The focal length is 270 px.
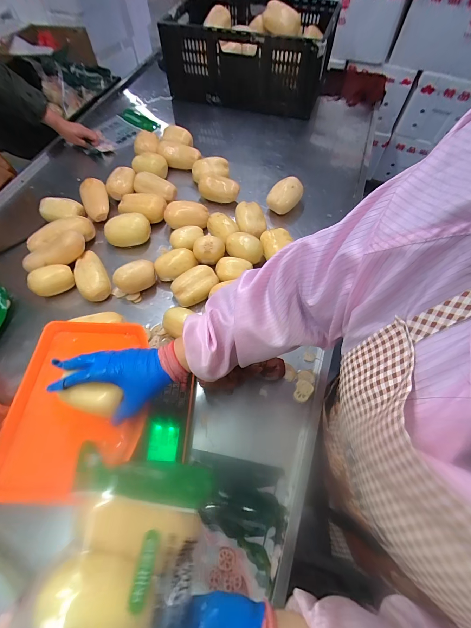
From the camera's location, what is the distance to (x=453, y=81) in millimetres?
1187

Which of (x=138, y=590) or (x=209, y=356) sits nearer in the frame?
(x=138, y=590)

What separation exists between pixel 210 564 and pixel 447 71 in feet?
6.12

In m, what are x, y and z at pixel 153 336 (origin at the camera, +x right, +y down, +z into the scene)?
(-0.194, 0.055, 0.626)

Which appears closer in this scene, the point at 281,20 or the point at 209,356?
the point at 209,356

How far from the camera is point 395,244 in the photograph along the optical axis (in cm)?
23.0

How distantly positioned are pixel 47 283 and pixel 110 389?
0.41 meters

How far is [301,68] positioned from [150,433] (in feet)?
3.74

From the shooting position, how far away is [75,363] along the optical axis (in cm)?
39.7

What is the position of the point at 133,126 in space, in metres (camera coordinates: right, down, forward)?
(-0.374, -0.675, 0.998)

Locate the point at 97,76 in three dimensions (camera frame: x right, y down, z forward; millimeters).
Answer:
(-518, -882, 1030)

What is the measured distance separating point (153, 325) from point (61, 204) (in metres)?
0.43

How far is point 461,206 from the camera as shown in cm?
19.0

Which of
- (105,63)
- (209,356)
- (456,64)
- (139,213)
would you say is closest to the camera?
(209,356)

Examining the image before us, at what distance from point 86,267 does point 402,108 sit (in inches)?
63.31

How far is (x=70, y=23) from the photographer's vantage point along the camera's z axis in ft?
5.93

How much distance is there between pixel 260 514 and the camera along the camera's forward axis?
0.44 m

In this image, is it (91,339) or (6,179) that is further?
(6,179)

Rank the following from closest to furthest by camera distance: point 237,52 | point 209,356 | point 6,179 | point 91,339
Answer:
point 209,356 → point 91,339 → point 6,179 → point 237,52

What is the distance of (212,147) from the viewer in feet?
3.16

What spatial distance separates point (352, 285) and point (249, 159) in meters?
0.80

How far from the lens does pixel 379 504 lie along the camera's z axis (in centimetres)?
23.2

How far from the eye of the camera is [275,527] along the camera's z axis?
0.43 meters
